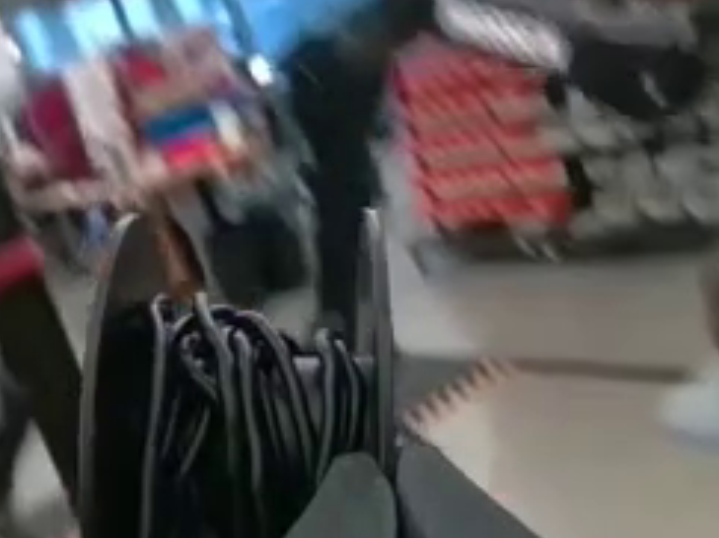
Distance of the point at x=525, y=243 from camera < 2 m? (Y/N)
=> N
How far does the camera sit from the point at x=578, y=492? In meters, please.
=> 2.345 m
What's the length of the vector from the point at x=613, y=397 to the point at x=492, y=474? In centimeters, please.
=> 48.1 cm
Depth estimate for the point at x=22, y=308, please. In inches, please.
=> 25.9 in
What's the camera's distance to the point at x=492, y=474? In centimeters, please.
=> 256.0 cm
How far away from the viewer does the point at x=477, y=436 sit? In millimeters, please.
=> 2829 mm
